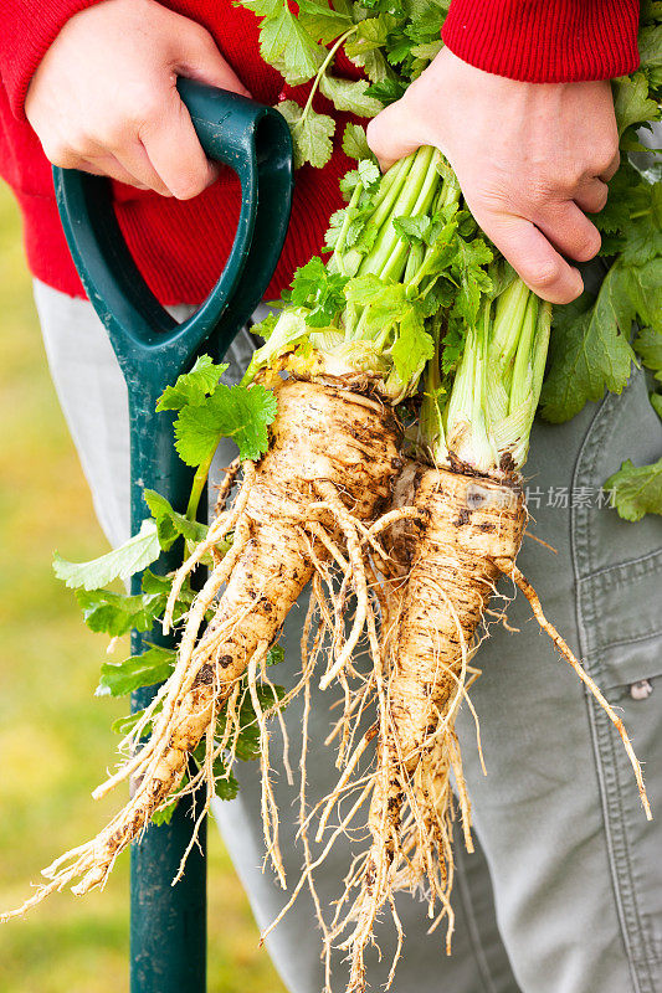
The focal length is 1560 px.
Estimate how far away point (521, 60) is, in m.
0.608
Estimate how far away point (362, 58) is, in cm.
68.3
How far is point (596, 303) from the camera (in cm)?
71.5
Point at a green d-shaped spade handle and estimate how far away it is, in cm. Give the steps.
Pixel: (226, 299)
Opposite edges: (133, 530), (234, 94)
Span in pixels = √((234 - 133)² + (530 - 94)²) = 448 px
True span ≈ 20.0 cm
Depth = focal length × true span / span in pixels = 1560 × 20.0 / 448 = 69.6 cm
